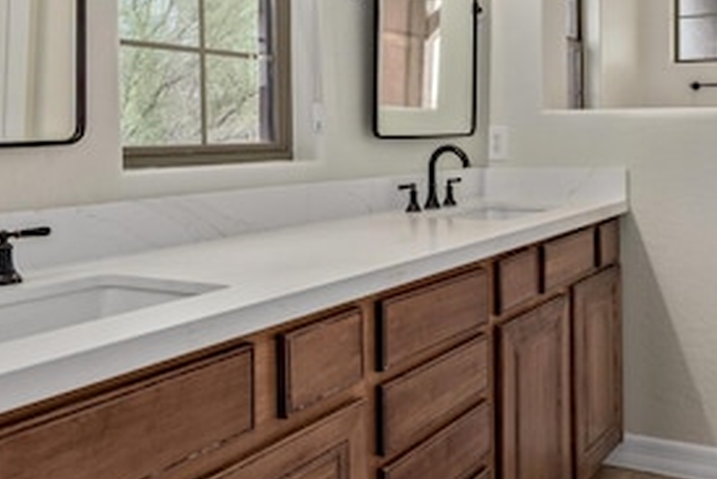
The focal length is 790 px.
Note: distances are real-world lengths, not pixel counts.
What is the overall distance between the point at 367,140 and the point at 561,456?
3.40ft

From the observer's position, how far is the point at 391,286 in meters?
1.47

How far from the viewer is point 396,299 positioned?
4.90 ft

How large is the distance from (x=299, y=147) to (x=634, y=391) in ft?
4.53

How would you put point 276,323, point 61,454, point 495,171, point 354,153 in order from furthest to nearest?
point 495,171 > point 354,153 > point 276,323 > point 61,454

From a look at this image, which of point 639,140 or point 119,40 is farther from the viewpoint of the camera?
point 639,140

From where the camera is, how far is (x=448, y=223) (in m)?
2.13

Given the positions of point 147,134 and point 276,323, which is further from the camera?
point 147,134

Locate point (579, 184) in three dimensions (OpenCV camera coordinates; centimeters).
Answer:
(76, -18, 263)

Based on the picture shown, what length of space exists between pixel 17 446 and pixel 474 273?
0.99m

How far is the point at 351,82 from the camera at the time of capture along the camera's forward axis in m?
2.29

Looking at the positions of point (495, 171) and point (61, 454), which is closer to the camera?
point (61, 454)

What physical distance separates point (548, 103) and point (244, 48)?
3.70 feet

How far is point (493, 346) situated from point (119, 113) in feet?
3.07

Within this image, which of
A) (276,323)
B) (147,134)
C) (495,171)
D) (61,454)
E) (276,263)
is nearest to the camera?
(61,454)

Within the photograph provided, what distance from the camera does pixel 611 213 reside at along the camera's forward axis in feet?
7.93

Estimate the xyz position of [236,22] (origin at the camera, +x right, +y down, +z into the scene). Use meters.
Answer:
(-0.30, -0.56, 2.09)

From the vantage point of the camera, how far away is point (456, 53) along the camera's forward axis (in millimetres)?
2621

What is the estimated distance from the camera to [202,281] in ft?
4.55

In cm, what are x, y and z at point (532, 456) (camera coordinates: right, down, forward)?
(44, 53, 201)

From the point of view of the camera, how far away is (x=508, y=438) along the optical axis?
1892 mm

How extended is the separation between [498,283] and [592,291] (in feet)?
2.02

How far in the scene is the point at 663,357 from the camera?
8.36ft
